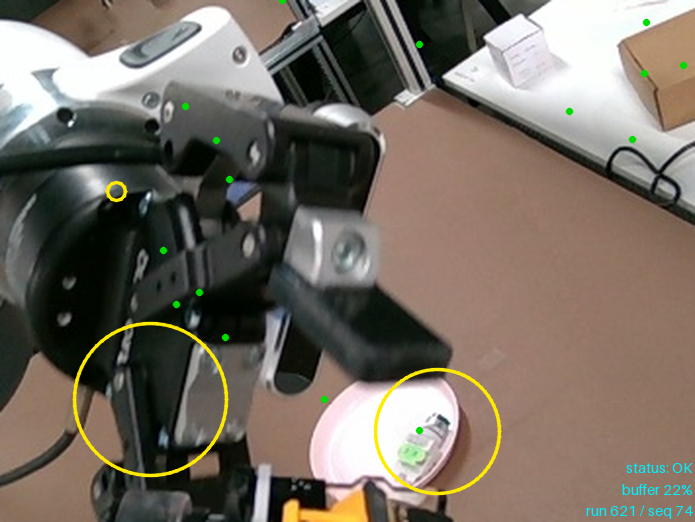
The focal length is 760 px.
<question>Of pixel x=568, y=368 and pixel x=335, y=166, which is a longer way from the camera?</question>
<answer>Pixel x=568, y=368.</answer>
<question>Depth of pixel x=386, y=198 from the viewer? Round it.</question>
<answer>123 centimeters.</answer>
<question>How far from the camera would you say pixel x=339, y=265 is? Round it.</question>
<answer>19 centimeters.</answer>
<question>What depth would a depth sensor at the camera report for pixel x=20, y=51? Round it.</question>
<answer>29 centimeters.</answer>
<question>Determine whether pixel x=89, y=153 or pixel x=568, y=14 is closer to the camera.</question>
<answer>Pixel x=89, y=153.</answer>
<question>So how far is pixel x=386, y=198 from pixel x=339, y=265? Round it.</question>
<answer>105 centimeters.</answer>
